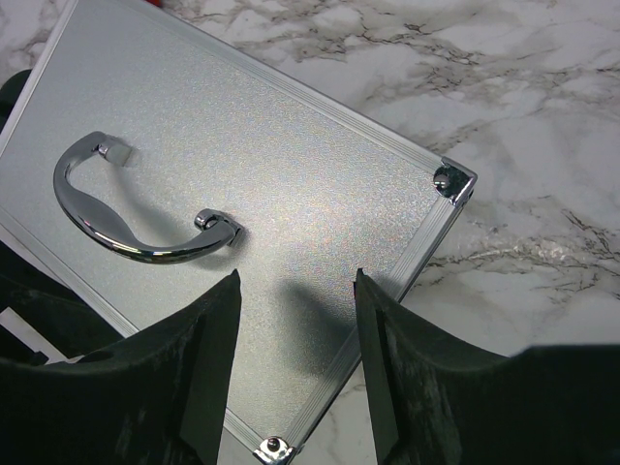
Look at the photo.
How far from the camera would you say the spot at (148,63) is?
8.0 in
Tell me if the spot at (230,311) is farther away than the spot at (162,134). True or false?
false
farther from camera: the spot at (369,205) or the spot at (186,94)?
the spot at (186,94)
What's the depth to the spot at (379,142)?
6.4 in
